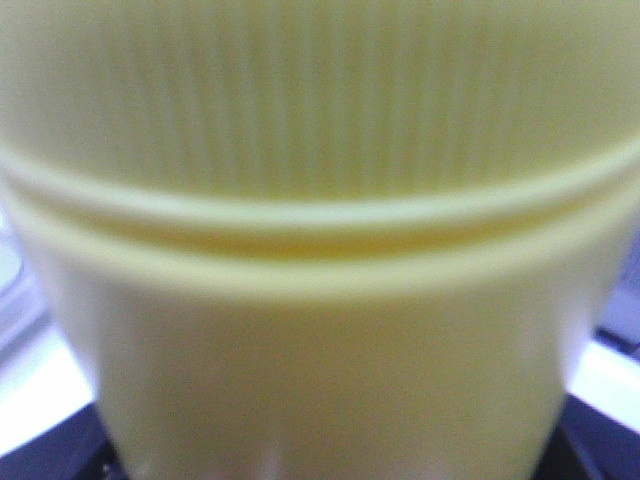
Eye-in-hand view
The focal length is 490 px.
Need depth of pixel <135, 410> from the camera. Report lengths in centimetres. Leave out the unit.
16.9
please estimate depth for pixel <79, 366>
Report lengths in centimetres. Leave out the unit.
22.0
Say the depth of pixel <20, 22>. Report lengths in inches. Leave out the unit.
12.2
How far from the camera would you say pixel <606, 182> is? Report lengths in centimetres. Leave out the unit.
37.2
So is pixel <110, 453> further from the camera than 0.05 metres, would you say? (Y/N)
Y
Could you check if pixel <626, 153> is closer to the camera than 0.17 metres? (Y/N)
N
